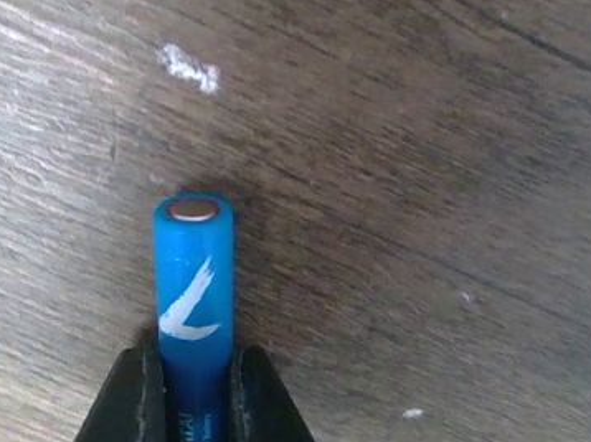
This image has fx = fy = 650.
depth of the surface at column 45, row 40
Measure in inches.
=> Maybe 3.0 inches.
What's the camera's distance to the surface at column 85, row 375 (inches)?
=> Looks like 3.9 inches.
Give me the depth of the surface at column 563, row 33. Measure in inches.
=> It's about 3.1 inches away.
